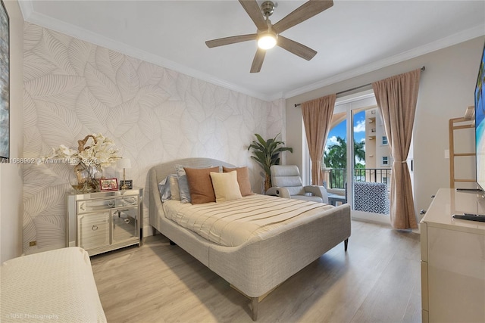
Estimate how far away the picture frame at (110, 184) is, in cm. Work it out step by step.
Endpoints: (99, 184), (118, 184)
Real size ≈ 21.8 cm
Size in the image = 118 - 99 = 19 px
Focal length ≈ 190 px
Depth = focal length * real size / size in the image = 190 * 21.8 / 19 = 218.0 cm
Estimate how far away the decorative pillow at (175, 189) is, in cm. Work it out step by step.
Endpoints: (174, 175), (175, 200)
Real size ≈ 32.9 cm
Size in the image = sqrt((175 - 174)^2 + (200 - 175)^2) = 25 px
Depth = focal length * real size / size in the image = 190 * 32.9 / 25 = 250.0 cm
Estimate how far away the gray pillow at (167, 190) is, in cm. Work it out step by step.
Endpoints: (169, 174), (162, 202)
Real size ≈ 38.9 cm
Size in the image = sqrt((169 - 162)^2 + (202 - 174)^2) = 29 px
Depth = focal length * real size / size in the image = 190 * 38.9 / 29 = 254.9 cm
